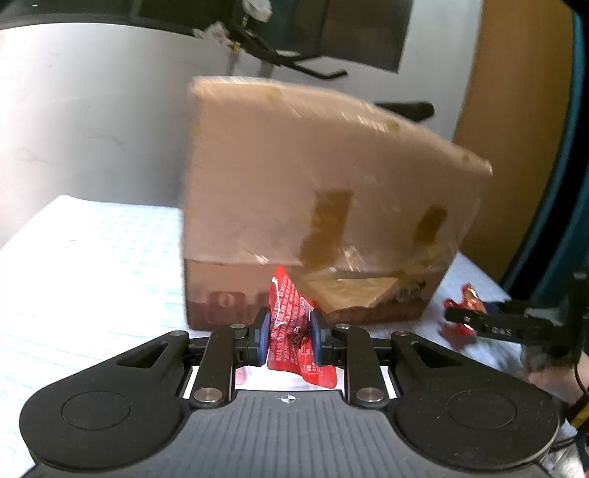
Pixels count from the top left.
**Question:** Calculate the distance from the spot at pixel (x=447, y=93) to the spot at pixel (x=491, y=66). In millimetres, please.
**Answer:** About 680mm

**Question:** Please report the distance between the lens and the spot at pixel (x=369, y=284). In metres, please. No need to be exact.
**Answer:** About 0.25m

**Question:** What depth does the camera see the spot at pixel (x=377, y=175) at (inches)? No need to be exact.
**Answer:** About 8in

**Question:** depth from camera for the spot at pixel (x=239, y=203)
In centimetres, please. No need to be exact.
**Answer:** About 19cm

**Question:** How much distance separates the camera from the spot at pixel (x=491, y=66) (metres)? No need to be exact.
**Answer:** About 0.49m

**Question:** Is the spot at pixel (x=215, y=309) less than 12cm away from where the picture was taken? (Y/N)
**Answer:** N

